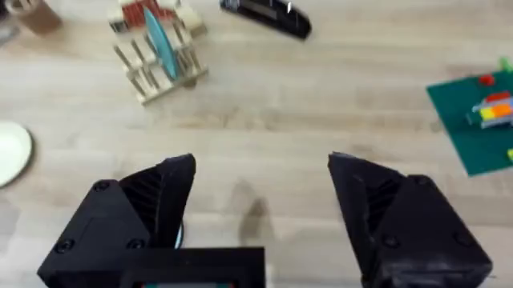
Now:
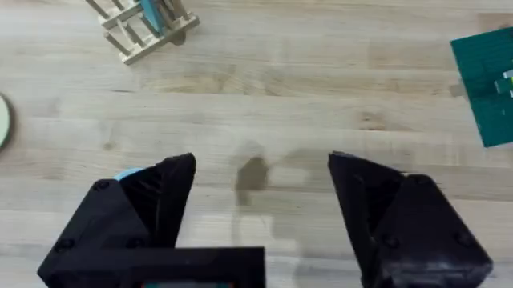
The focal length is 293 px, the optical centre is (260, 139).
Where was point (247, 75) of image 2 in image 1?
[249, 114]
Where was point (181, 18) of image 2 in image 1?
[193, 66]
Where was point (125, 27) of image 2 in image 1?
[146, 73]
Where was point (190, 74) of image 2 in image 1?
[198, 113]
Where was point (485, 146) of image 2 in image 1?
[469, 175]
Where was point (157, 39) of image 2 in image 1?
[171, 85]
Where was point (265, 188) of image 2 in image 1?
[265, 216]
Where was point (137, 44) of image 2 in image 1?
[153, 88]
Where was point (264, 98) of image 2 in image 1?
[264, 133]
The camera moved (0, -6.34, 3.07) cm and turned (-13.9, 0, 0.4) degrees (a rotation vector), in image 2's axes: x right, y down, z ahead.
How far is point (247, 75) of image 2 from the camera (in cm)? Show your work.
In image 1: (249, 114)
Lens distortion: small
With the camera's turn undone = (249, 114) rotated by (13.9, 0, -0.4) degrees = (248, 39)
Parallax in y = 39 - 75 = -36 px
Pixels from centre = 39 - 139 = -100 px
Depth = (focal length · move down - pixels from centre · move ahead) / parallax = (293 · (-6.34) - (-100) · 3.07) / (-36) = (-1857.62 - (-307)) / (-36) = -1550.62 / (-36) = 43.1 cm
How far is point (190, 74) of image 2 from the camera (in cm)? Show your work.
In image 1: (198, 113)
Lens distortion: small
With the camera's turn undone = (198, 113) rotated by (13.9, 0, -0.4) degrees = (194, 39)
Parallax in y = 39 - 74 = -35 px
Pixels from centre = 39 - 139 = -100 px
Depth = (focal length · move down - pixels from centre · move ahead) / parallax = (293 · (-6.34) - (-100) · 3.07) / (-35) = (-1857.62 - (-307)) / (-35) = -1550.62 / (-35) = 44.3 cm
